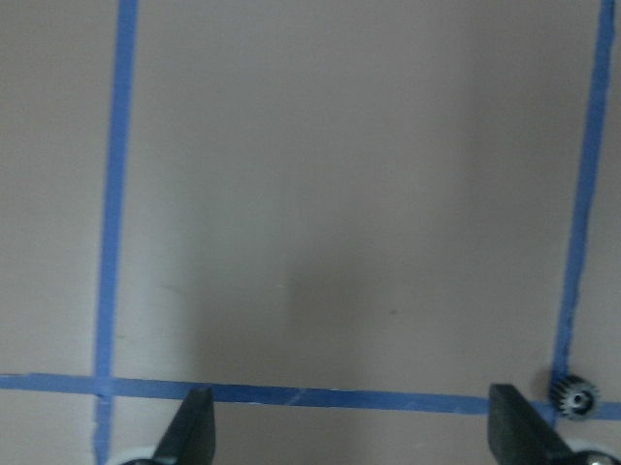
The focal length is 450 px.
Ignore everything else; how wide is the small gear located at [574, 396] (millimeters)? Leave out the unit.
Answer:
27
